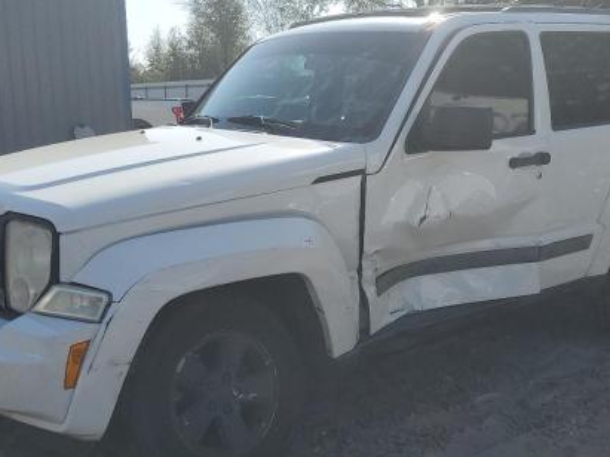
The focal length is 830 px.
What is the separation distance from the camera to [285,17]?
35.7 metres

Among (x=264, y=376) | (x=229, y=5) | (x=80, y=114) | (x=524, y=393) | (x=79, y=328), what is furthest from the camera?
(x=229, y=5)

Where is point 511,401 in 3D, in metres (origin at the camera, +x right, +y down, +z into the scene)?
(1.10, 0.92, 4.38)

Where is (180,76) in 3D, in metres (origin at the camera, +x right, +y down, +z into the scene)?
(-5.69, -6.95, 38.43)

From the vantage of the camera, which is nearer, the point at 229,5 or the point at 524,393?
the point at 524,393

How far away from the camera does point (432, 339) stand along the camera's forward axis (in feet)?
13.6

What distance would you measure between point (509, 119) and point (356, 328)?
153 centimetres

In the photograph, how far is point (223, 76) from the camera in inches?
202

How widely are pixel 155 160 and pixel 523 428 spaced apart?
220 cm

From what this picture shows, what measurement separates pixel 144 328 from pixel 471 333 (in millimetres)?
2996

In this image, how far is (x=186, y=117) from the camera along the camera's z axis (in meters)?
4.87

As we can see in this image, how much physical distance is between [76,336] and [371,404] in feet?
6.42

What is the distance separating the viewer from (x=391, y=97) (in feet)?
12.8

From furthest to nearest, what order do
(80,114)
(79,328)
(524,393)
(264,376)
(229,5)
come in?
1. (229,5)
2. (80,114)
3. (524,393)
4. (264,376)
5. (79,328)

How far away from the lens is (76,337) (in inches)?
112

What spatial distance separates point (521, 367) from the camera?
4.90 meters

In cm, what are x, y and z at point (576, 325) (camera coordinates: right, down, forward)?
(186, 67, 562)

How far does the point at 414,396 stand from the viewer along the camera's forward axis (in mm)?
4438

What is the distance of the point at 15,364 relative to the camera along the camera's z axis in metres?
2.89

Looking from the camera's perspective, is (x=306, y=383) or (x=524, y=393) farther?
(x=524, y=393)

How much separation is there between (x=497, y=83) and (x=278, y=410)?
2.13 m

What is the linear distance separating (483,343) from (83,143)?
9.03 ft

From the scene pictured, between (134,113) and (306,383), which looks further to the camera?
(134,113)
